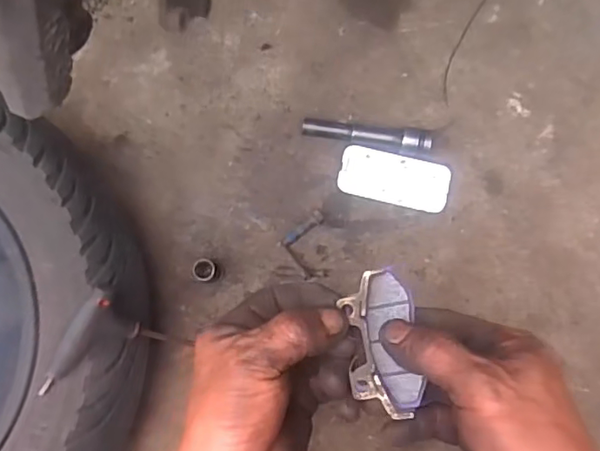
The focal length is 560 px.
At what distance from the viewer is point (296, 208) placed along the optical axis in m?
0.473

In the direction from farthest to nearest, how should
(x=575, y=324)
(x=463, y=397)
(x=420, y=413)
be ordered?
(x=575, y=324) > (x=420, y=413) > (x=463, y=397)

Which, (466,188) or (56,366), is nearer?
(56,366)

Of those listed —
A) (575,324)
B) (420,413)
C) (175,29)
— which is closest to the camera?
(420,413)

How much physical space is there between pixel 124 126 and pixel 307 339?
0.290 metres

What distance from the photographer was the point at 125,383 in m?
0.386

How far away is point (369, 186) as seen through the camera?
0.477m

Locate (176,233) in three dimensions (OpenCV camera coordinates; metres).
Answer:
(-0.102, 0.007, 0.469)

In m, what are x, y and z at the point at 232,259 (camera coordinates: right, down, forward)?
(-0.056, 0.028, 0.467)

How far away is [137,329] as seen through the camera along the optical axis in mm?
375

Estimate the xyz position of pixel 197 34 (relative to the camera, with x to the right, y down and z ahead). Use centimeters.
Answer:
(-8.9, -16.7, 49.4)

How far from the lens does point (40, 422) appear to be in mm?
361

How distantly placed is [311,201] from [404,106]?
117mm

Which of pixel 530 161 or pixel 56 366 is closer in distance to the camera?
pixel 56 366

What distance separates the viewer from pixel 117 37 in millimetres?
493

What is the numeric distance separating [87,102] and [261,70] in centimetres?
15.1

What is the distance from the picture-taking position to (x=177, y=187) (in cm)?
47.4

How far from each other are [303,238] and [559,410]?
0.261m

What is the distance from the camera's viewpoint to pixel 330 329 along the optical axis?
290 mm

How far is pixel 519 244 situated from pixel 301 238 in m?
0.184

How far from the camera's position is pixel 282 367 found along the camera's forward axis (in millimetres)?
272

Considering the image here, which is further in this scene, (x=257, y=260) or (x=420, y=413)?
(x=257, y=260)

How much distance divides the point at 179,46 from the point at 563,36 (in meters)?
0.344
